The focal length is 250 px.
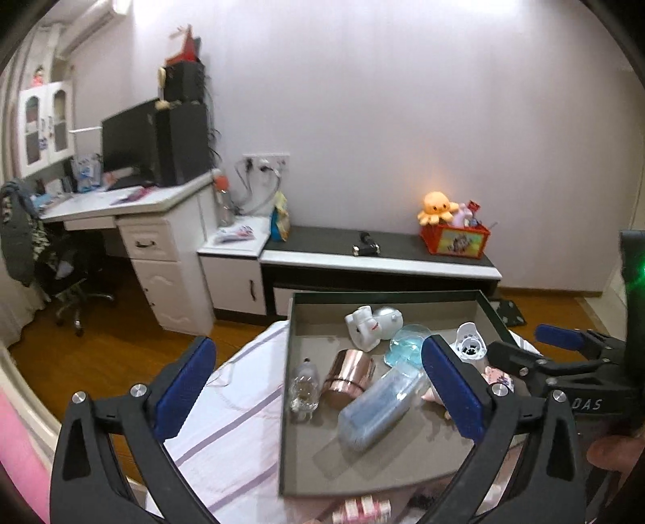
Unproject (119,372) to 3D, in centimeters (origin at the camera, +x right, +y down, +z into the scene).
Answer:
(-101.1, 54.7, 88.2)

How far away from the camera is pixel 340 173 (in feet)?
3.94

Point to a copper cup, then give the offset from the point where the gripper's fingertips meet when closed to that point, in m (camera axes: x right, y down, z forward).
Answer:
[349, 375], offset (0.032, 0.071, 0.091)

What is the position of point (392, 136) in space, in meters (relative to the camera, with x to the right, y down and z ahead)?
(0.376, -0.636, 1.069)

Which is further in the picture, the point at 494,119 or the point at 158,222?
the point at 494,119

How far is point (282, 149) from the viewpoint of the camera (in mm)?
1154

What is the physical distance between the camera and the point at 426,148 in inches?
42.35

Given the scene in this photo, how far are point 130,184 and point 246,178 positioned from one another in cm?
67.7

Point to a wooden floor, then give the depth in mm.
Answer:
[121,339], 1056 mm

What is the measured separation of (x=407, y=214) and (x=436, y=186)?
0.23 m

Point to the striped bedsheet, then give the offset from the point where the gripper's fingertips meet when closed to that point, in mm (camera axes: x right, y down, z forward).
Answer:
(226, 419), offset (-95, 128, 82)

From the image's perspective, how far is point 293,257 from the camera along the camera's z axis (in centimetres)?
108.1

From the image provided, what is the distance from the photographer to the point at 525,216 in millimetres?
1172

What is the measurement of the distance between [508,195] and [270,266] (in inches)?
56.36

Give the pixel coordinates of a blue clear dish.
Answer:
[405, 343]

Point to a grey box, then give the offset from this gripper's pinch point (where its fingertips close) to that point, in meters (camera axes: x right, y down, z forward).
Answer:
[387,300], offset (0.094, 0.012, 0.188)

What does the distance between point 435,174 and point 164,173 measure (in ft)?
4.36

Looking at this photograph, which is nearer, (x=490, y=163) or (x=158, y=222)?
(x=158, y=222)

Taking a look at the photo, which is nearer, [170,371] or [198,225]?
[170,371]

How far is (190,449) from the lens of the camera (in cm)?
17.5

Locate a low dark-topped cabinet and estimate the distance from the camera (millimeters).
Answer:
(379, 258), 1091 millimeters

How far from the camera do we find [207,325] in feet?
3.92

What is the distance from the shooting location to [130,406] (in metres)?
0.05
